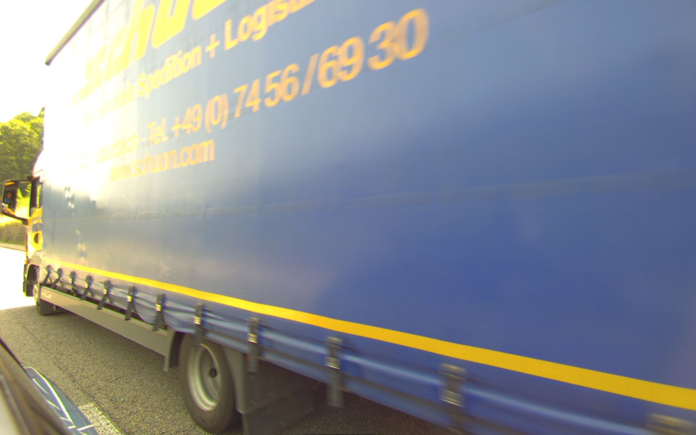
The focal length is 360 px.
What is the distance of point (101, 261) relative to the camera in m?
3.56

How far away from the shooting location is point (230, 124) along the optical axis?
2.09 m

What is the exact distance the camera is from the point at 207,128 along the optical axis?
7.94ft

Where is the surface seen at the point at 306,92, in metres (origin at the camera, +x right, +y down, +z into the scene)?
(-0.16, -0.53, 1.59)

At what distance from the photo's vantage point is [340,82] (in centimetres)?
145

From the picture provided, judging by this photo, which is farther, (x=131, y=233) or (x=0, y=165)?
(x=0, y=165)

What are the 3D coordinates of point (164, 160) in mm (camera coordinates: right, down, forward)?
(-1372, -422, 2787)

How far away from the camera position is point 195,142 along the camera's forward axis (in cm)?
250

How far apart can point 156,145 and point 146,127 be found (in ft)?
0.85

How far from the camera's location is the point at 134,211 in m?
3.04

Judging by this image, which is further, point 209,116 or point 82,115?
point 82,115

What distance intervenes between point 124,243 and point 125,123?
1047 millimetres

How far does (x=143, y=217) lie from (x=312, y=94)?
2.11m

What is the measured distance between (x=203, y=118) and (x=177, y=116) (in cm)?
36

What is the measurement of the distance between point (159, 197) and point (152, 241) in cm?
35

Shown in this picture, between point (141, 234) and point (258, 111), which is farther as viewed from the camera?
point (141, 234)

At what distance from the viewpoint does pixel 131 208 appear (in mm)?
3113

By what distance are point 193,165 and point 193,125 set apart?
0.27 metres

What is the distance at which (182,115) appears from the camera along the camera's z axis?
2627mm

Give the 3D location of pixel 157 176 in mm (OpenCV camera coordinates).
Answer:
(-1450, -301, 2835)

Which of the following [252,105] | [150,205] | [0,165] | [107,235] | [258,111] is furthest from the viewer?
[0,165]

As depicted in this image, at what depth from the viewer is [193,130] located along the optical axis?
8.33ft

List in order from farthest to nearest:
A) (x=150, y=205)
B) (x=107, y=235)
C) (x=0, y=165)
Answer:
(x=0, y=165)
(x=107, y=235)
(x=150, y=205)
